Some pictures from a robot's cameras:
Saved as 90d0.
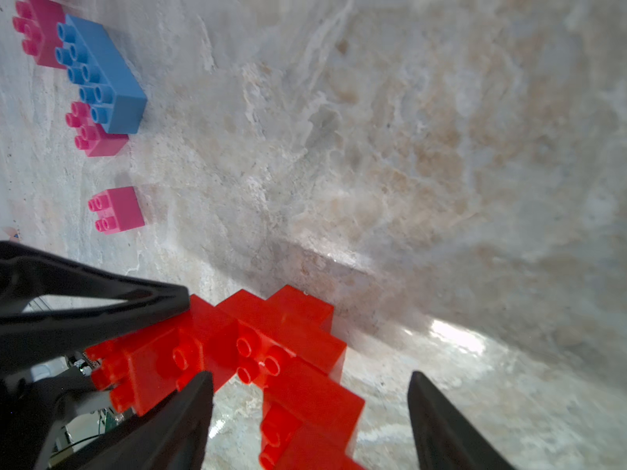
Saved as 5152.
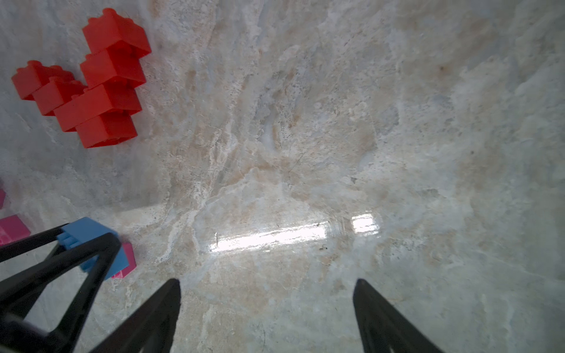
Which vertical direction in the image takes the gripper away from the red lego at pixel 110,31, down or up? down
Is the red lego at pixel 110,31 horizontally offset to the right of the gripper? no
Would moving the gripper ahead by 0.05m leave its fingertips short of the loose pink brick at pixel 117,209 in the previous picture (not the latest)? yes
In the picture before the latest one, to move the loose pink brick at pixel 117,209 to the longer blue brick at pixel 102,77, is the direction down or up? up
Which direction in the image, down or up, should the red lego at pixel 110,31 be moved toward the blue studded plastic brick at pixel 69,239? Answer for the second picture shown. down
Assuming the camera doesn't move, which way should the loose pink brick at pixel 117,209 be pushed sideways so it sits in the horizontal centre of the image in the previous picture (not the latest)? right
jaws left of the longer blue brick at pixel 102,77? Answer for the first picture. no
